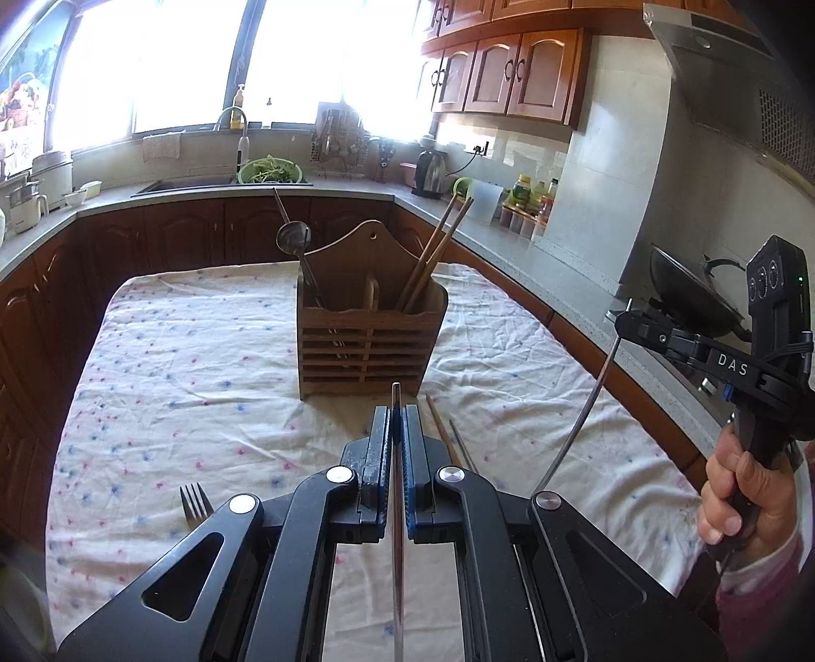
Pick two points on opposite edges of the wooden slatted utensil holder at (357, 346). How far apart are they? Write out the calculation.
Physical size ≈ 19.1 cm
Edges: (369, 221), (374, 393)
Size in the image = √((374 − 369)² + (393 − 221)²) = 172 px
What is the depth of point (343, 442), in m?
0.303
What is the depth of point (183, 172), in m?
1.240
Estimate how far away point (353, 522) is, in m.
0.066
